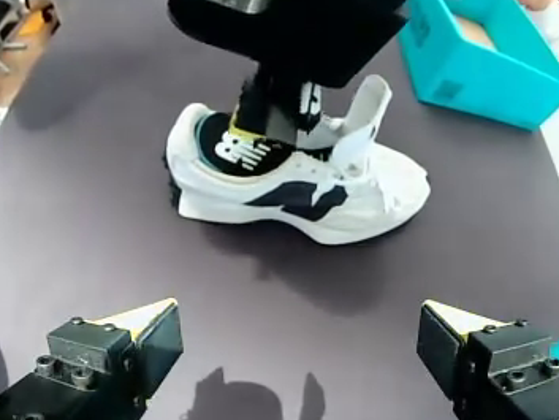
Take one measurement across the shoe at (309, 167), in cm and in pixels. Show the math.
Real size ≈ 23.9 cm
Edges: (178, 189), (399, 153)
Apparent size = sqrt((399 - 178)^2 + (189 - 153)^2) = 224 px
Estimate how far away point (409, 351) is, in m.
0.325
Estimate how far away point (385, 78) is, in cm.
51.9
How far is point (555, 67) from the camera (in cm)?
48.8
